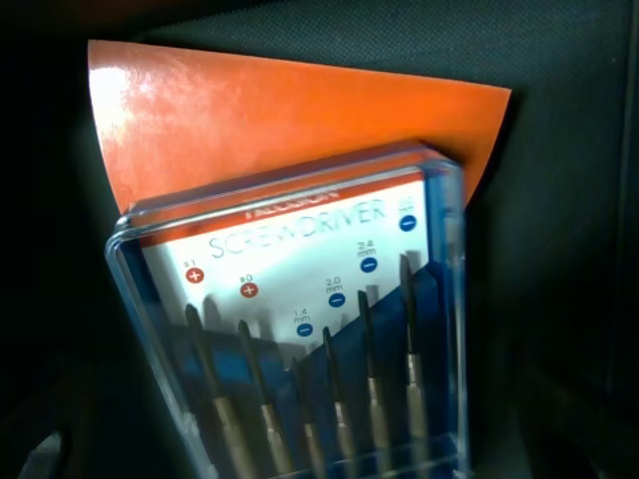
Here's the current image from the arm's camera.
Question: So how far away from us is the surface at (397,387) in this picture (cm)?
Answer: 11.4

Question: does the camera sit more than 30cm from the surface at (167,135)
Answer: nope

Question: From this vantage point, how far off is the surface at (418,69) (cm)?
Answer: 10.5

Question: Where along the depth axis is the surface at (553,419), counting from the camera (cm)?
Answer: 8.8

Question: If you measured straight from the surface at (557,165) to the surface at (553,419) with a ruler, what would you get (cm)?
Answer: 6.1

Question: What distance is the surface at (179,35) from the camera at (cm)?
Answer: 10.2

